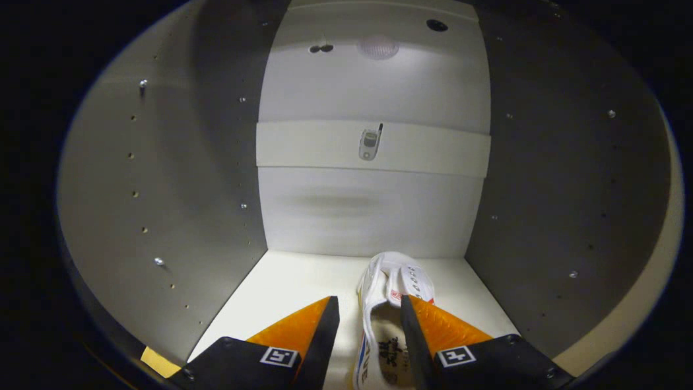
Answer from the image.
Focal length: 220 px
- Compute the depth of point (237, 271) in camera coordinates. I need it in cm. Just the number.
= 25.0
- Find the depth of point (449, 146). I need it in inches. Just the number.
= 10.8
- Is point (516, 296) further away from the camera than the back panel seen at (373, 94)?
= no
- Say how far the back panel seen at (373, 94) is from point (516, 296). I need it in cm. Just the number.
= 35.1
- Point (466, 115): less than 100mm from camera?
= no
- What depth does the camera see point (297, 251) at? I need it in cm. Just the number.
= 35.3
